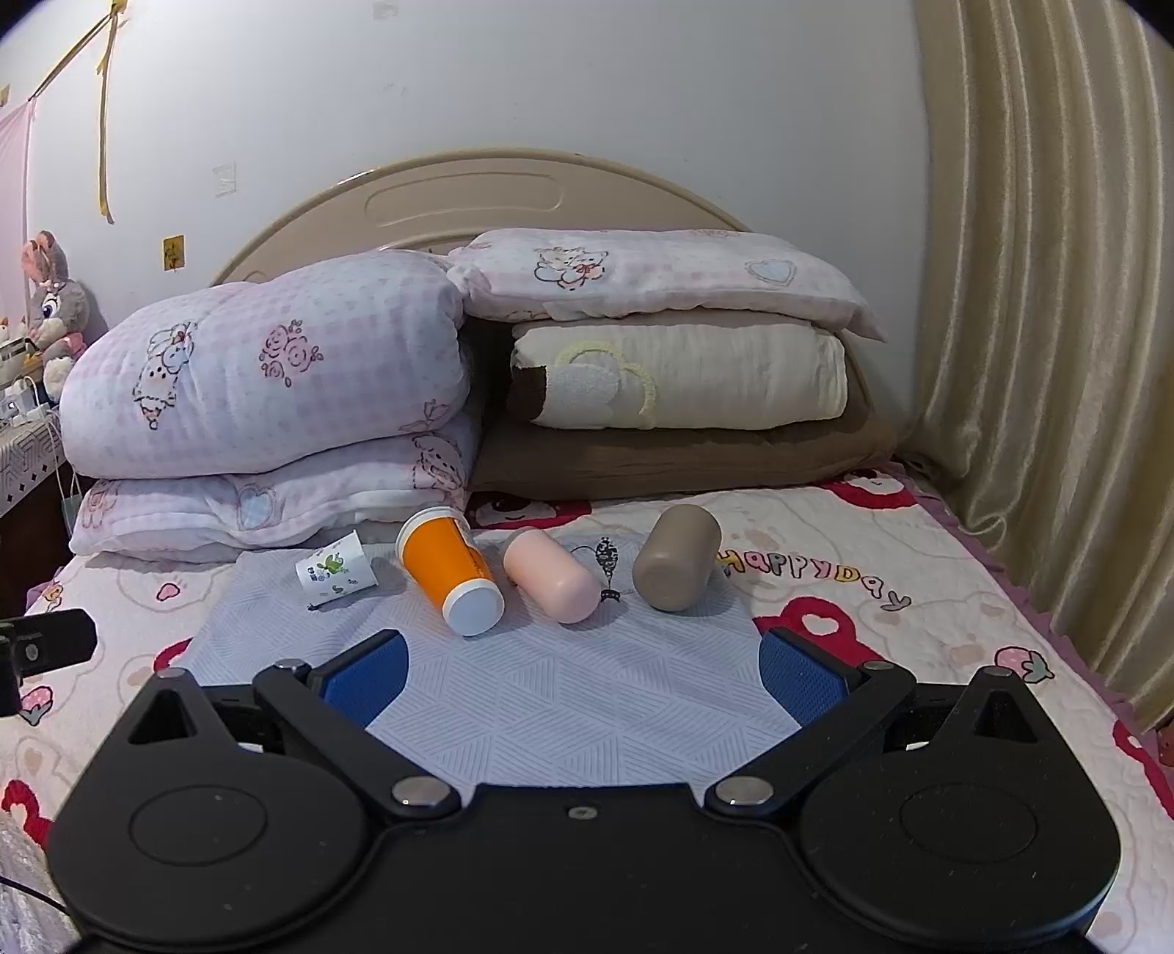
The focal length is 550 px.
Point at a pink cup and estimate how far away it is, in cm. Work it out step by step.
Position in the image: (551, 577)
Opposite edges: (531, 599), (572, 554)
Span in the image = √((572 − 531)² + (599 − 554)²) = 61 px
Actual span ≈ 5.9 cm
Depth = focal length × actual span ÷ span in the image = 550 × 5.9 ÷ 61 = 53.2 cm
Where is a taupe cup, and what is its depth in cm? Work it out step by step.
Position in the image: (677, 556)
Opposite edges: (643, 544), (712, 571)
Span in the image = √((712 − 643)² + (571 − 544)²) = 74 px
Actual span ≈ 7.5 cm
Depth = focal length × actual span ÷ span in the image = 550 × 7.5 ÷ 74 = 55.7 cm
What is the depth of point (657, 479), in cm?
76.0
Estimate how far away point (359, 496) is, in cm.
61.8
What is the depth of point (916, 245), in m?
1.046
